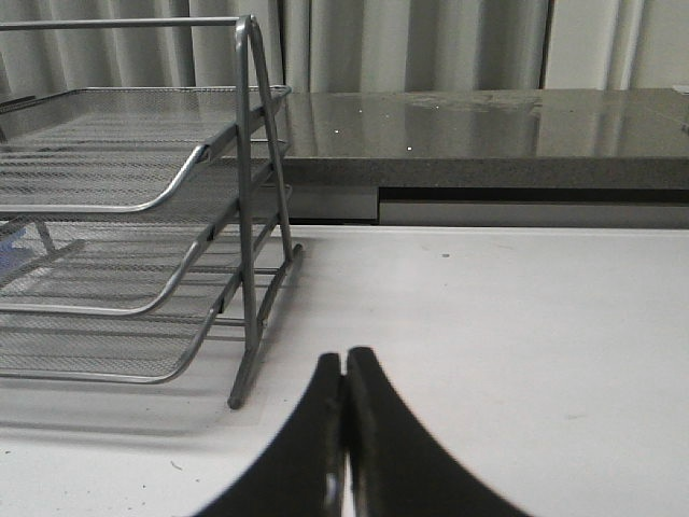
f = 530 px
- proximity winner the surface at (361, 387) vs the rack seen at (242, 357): the surface at (361, 387)
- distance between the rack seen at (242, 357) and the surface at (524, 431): 22 centimetres
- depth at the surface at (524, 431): 36 centimetres
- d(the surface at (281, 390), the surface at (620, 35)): 112 centimetres
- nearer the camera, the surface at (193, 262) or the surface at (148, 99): the surface at (193, 262)
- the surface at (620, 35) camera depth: 113 centimetres
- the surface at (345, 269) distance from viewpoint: 59 centimetres
